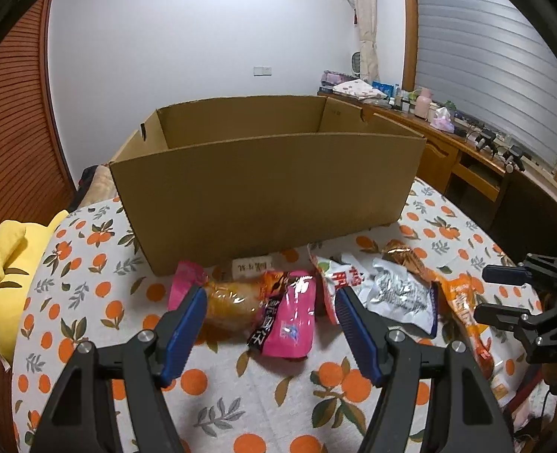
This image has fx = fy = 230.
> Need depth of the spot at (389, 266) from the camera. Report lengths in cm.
20 centimeters
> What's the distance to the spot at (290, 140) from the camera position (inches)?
6 inches
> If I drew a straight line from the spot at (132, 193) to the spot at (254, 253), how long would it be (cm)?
13 centimeters
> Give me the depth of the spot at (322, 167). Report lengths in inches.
7 inches
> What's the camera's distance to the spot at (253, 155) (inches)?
6 inches
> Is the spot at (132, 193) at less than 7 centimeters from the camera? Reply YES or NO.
NO
